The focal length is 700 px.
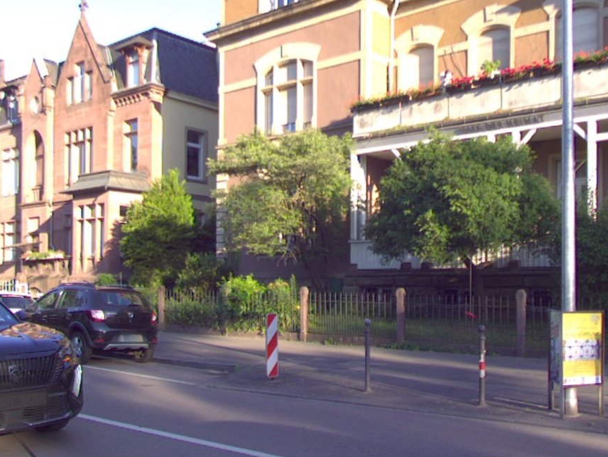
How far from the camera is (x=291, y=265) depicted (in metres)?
21.8

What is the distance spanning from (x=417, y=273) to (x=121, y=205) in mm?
15680

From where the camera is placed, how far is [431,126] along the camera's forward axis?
17185 mm

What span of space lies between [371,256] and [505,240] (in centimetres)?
650

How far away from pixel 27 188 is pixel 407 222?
28.0 m

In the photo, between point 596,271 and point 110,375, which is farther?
point 596,271

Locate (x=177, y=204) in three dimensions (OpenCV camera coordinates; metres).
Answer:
(-5.07, -0.92, 28.35)

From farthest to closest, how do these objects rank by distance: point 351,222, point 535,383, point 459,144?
point 351,222 > point 459,144 > point 535,383

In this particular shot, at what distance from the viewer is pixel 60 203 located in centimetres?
3573

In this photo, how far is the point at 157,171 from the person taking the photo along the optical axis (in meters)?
32.1

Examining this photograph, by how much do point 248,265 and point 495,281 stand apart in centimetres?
1014

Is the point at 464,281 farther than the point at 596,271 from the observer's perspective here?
Yes

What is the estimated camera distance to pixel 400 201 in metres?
16.4

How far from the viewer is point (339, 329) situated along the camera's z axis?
17502mm

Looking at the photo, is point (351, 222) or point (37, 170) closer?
point (351, 222)

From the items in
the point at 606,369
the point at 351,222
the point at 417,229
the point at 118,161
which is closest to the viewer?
the point at 606,369

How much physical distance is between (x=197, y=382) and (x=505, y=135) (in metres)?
10.1

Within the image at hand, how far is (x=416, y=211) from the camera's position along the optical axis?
15793mm

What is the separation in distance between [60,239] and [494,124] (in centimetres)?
2456

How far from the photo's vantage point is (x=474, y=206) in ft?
46.4

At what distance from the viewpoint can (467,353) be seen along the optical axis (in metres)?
14.8

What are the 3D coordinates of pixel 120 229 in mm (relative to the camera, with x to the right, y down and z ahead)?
(-7355, 82, 28242)

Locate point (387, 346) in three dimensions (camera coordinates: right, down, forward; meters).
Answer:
(1.92, 2.64, 15.98)
